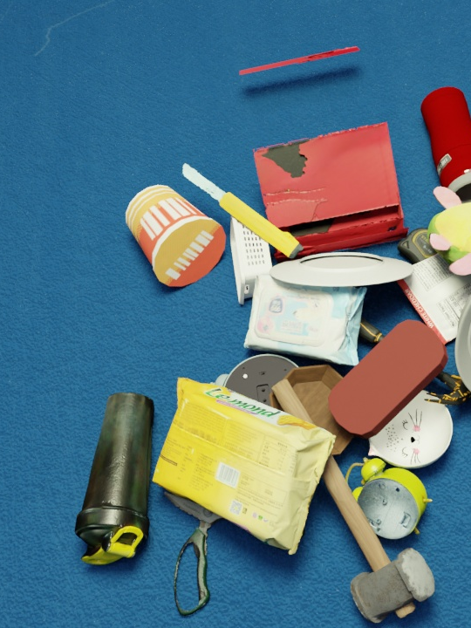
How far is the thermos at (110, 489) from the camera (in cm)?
107.9
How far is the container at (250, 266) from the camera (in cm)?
123.1
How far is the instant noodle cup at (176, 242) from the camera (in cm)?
124.5
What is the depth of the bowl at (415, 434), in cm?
109.0
